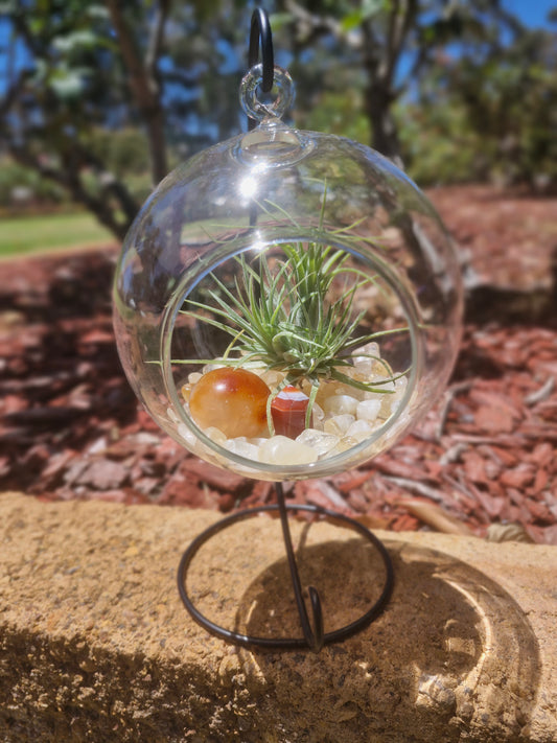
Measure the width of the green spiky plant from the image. About 7.6 cm.
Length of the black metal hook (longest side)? About 3.9 cm.
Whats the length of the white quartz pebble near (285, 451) About 1.8 cm.
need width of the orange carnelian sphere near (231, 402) About 2.5 cm.
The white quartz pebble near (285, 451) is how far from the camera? About 31.3 cm.
